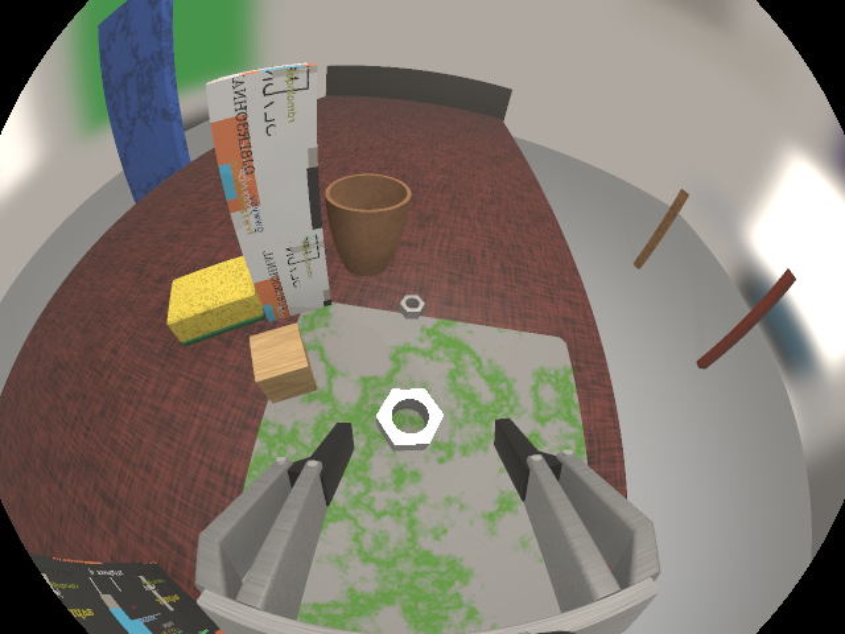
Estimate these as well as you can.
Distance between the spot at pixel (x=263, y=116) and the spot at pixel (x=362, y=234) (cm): 12.7 cm
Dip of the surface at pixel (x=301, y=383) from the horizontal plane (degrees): 90 degrees
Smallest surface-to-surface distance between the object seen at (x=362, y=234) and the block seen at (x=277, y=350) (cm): 8.5 cm
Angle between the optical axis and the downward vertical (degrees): 39 degrees
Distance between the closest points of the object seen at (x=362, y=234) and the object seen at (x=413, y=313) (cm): 4.0 cm
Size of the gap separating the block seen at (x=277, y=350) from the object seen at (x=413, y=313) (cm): 9.0 cm
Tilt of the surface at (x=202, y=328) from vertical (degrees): 1 degree
